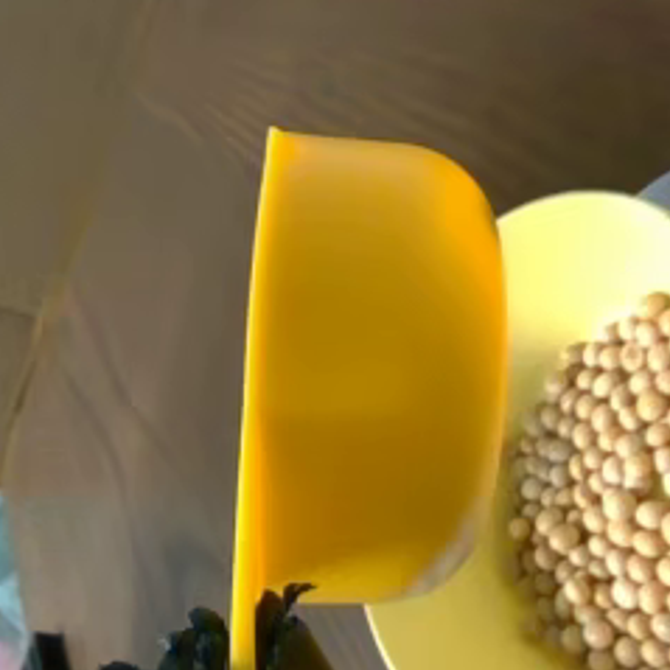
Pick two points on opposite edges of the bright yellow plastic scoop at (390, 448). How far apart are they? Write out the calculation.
Actual size ≈ 3.1 cm
Opposite edges: (243, 440), (498, 455)
Apparent size = √((498 − 243)² + (455 − 440)²) = 255 px
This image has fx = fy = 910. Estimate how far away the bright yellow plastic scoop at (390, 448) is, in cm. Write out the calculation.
Distance from the camera = focal length × actual size ÷ apparent size = 910 × 3.1 ÷ 255 = 11.1 cm
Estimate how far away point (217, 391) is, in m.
0.54
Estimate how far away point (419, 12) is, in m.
0.43
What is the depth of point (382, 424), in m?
0.10
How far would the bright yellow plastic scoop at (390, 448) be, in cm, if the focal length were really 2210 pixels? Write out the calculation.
Distance from the camera = focal length × actual size ÷ apparent size = 2210 × 3.1 ÷ 255 = 26.9 cm
